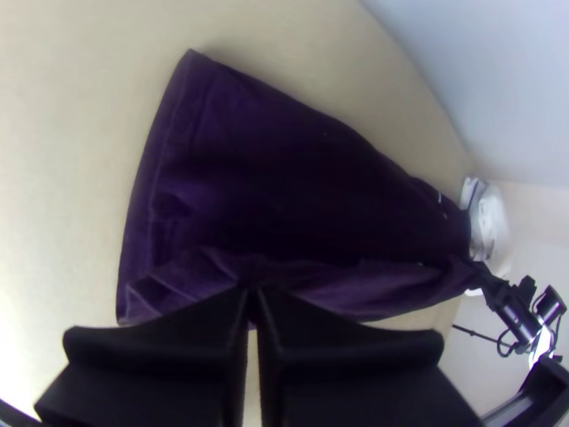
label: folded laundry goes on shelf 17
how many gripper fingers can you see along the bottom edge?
two fingers

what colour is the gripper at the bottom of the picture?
the gripper is black.

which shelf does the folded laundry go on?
shelf 17

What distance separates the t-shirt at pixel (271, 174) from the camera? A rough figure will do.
23 cm

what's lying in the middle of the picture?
it's a dark purple piece of cloth or clothing, lying a bit crumpled.

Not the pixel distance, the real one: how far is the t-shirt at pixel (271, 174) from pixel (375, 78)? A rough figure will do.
23 cm

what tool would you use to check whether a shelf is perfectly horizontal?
a spirit level

